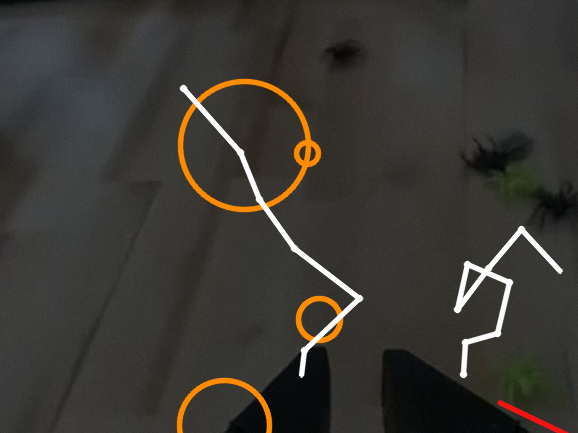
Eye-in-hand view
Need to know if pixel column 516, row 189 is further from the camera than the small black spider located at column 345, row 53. no
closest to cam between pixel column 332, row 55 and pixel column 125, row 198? pixel column 125, row 198
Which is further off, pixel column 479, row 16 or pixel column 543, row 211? pixel column 479, row 16
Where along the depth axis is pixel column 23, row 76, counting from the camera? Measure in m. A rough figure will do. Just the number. 0.50
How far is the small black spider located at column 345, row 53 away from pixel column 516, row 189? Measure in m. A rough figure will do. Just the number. 0.18
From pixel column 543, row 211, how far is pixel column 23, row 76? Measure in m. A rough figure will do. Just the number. 0.40
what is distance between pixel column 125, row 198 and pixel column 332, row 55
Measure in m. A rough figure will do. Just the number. 0.19
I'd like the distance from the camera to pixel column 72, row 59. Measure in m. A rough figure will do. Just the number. 0.51
